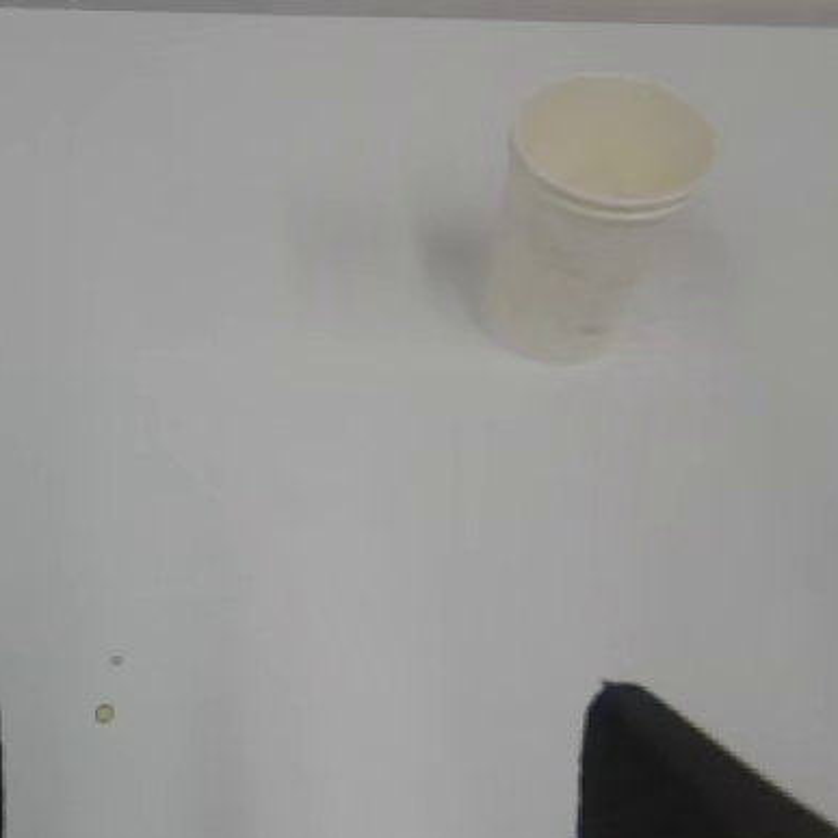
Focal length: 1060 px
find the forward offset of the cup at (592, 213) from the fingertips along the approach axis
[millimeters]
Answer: 266 mm
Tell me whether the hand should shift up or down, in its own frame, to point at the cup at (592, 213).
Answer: up
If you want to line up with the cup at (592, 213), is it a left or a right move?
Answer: right
